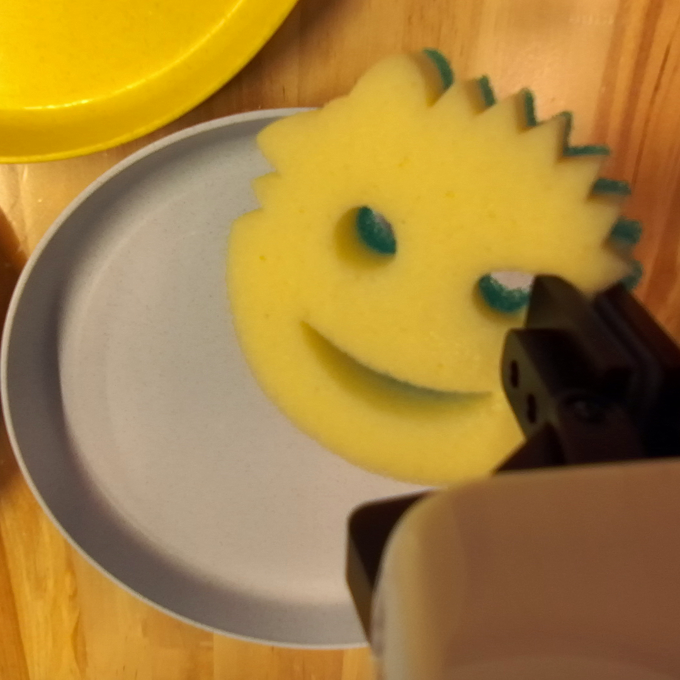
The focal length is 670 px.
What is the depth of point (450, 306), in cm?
15.5
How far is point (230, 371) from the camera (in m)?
0.285
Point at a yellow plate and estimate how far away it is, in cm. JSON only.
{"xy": [9, 81], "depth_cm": 23.6}
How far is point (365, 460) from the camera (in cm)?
17.5
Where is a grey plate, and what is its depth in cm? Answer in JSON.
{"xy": [190, 490], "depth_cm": 31.3}
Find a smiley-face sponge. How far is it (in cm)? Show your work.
Pixel: (433, 194)
Edge pixels: (297, 425), (521, 92)
Apparent size = sqrt((521 - 297)^2 + (425 - 92)^2) = 401 px
Real size ≈ 9.5 cm
Depth = focal length * real size / apparent size = 670 * 9.5 / 401 = 15.9 cm
